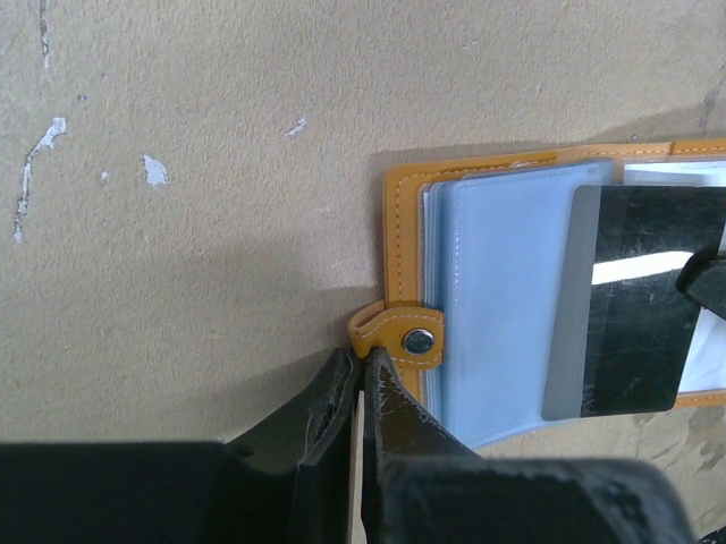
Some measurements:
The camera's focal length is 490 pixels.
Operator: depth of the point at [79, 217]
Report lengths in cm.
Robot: 11.8 cm
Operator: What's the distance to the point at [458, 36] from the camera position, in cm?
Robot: 13.4 cm
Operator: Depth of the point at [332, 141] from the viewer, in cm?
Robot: 13.2 cm
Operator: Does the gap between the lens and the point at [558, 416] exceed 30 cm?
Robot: nope
